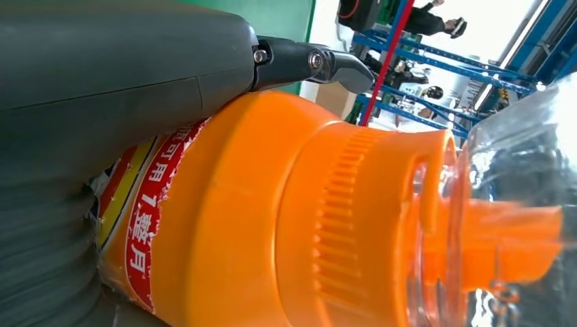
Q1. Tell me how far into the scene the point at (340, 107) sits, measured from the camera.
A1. 112.5 cm

